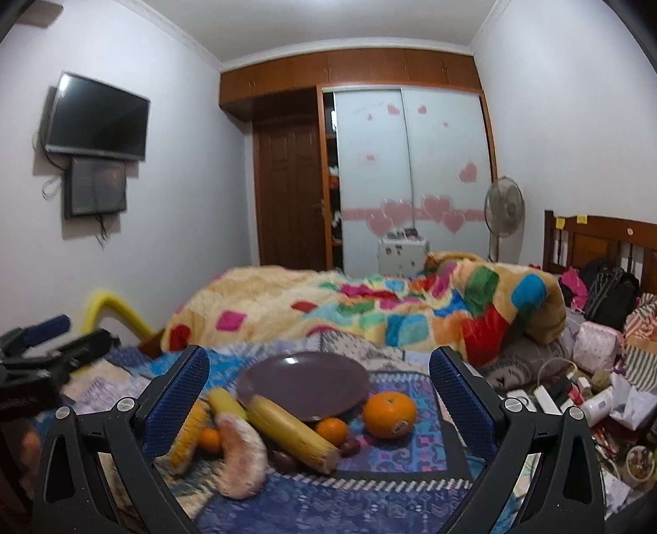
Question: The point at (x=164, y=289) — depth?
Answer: ~155cm

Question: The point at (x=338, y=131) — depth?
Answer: ~211cm

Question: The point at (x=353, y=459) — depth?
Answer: ~23cm

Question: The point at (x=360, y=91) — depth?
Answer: ~199cm

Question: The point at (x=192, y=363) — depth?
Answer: ~9cm

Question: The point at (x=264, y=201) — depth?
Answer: ~291cm

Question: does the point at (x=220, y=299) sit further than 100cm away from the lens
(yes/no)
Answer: no

